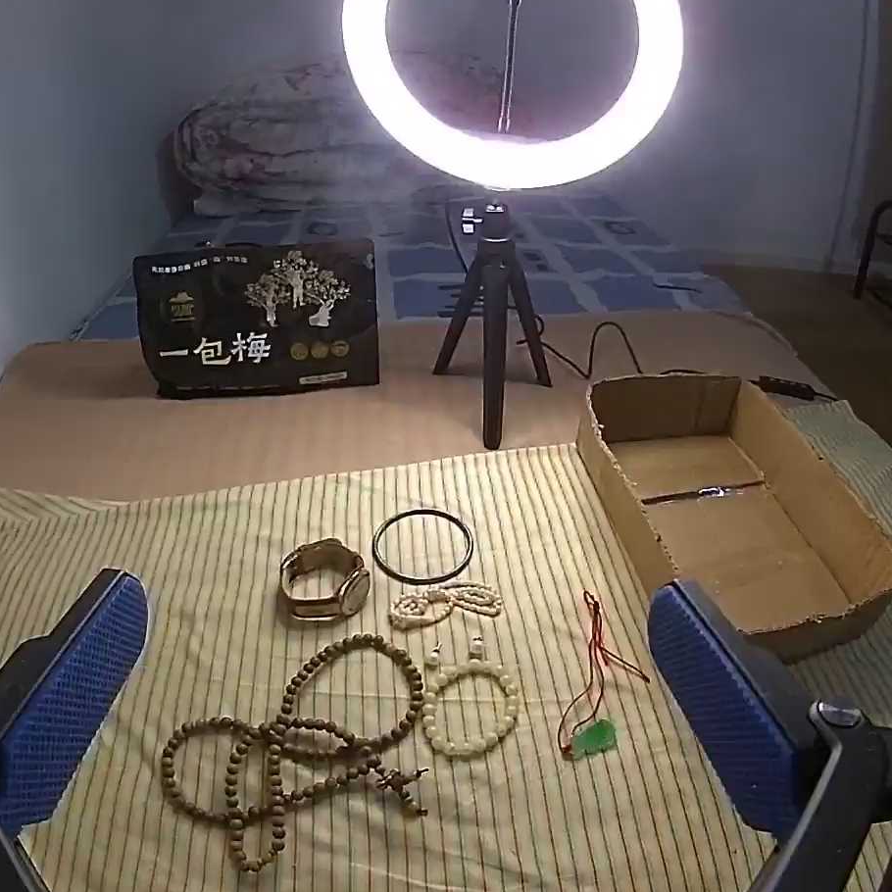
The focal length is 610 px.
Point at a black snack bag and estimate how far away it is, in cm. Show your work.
Position in the image: (229, 317)
Endpoints: (253, 246), (260, 392)
Size in the image = √((260 - 253)² + (392 - 246)²) = 146 px
True size ≈ 14.2 cm
Depth = focal length × true size / size in the image = 610 × 14.2 / 146 = 59.3 cm
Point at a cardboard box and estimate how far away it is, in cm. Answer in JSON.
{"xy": [709, 484], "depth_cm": 44.4}
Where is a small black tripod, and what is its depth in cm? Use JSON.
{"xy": [496, 272], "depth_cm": 49.4}
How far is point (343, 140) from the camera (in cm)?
114.1
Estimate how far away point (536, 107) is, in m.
0.42
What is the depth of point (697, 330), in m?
0.69
